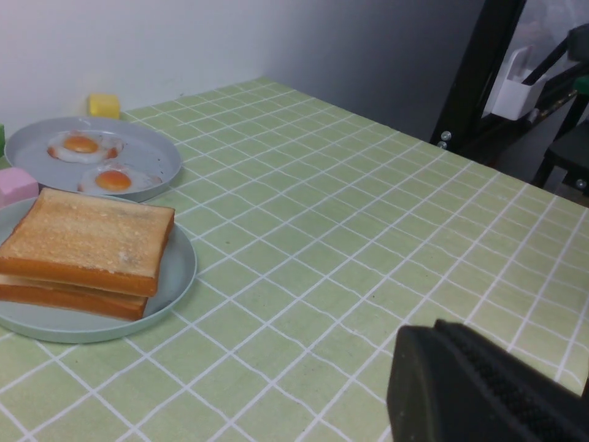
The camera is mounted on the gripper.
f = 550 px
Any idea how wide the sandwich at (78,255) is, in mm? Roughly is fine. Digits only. 113
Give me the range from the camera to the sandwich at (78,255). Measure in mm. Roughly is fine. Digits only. 401
